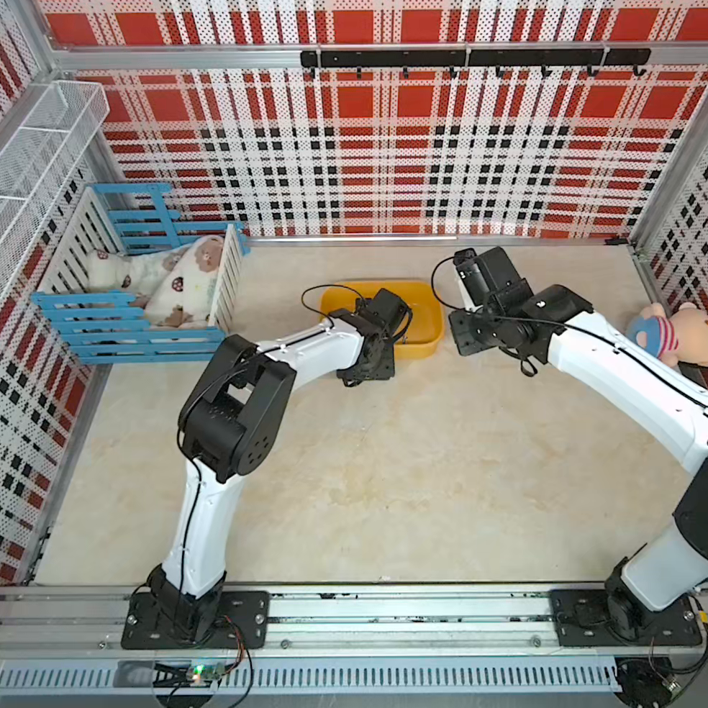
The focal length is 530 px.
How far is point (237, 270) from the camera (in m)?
1.17
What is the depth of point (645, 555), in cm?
60.3
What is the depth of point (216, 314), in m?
0.99
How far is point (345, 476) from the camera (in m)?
0.89
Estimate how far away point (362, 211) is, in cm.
125.4
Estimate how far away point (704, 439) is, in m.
0.45
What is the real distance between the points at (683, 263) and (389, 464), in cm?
76.4
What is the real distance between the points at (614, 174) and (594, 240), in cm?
17.8
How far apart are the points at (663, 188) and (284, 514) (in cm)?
100.7
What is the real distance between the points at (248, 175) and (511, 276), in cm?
71.6
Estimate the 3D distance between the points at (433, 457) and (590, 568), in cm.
28.3
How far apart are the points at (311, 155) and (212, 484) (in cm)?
74.3
